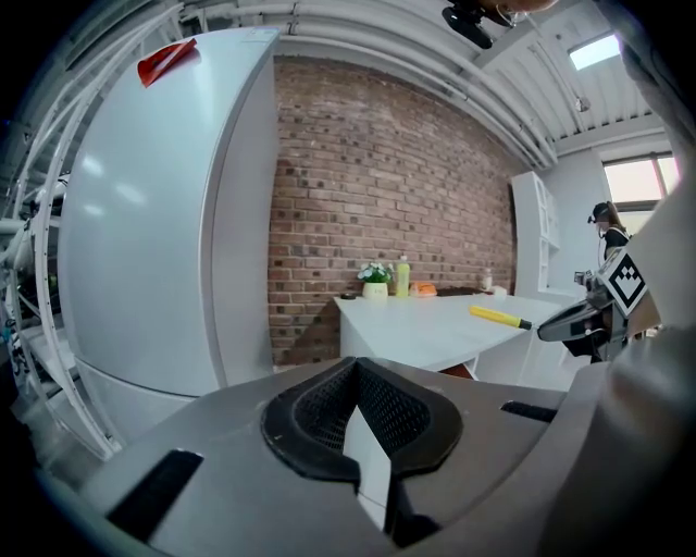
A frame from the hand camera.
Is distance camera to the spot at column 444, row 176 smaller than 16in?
nope

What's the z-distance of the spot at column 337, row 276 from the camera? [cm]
84.2cm

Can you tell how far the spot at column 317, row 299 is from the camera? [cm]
82.3cm

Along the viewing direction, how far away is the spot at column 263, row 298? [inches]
24.4in

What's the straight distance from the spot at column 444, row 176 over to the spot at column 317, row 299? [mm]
1184mm

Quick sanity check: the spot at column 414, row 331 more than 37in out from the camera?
nope

